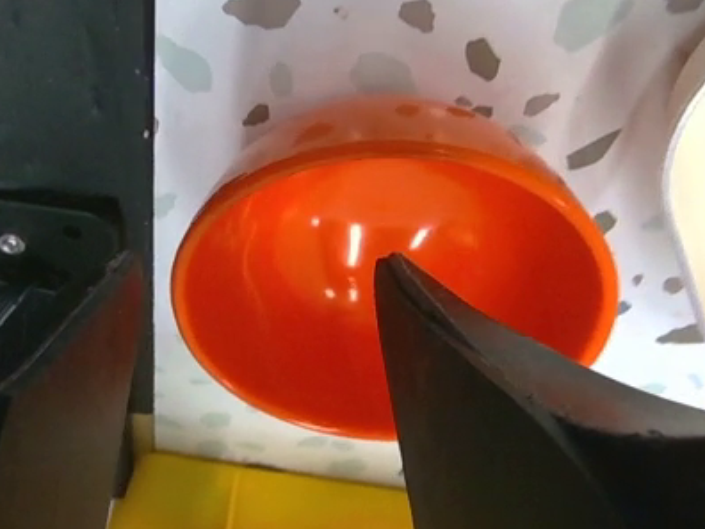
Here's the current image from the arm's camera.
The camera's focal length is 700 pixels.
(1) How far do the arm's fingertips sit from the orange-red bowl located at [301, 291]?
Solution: 8.2 cm.
